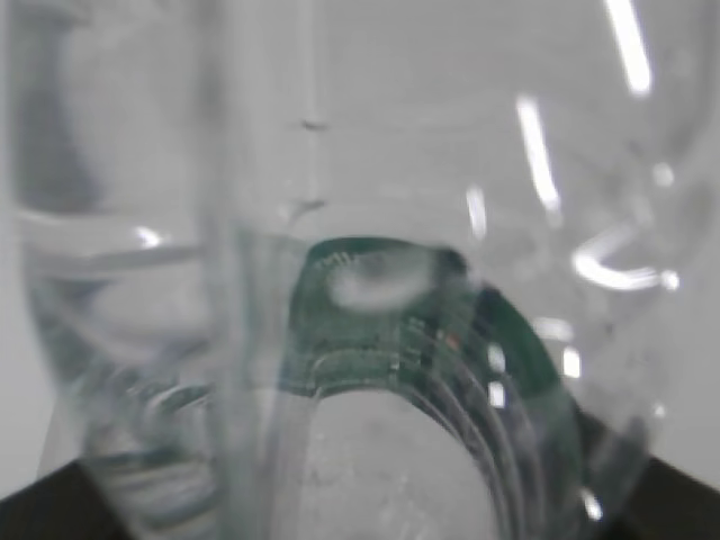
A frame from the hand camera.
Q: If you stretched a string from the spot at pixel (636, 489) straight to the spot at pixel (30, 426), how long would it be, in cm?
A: The vector from the spot at pixel (636, 489) to the spot at pixel (30, 426) has a length of 37.6 cm.
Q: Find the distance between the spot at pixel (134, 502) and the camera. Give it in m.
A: The camera is separated from the spot at pixel (134, 502) by 0.071 m.
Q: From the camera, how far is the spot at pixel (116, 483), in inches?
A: The distance from the camera to the spot at pixel (116, 483) is 2.8 in.
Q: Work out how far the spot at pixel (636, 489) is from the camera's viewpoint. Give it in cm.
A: Seen from the camera, the spot at pixel (636, 489) lies at a depth of 6.9 cm.
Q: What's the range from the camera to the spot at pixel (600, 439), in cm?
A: The depth of the spot at pixel (600, 439) is 8.4 cm.
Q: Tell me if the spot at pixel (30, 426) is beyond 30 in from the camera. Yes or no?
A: No
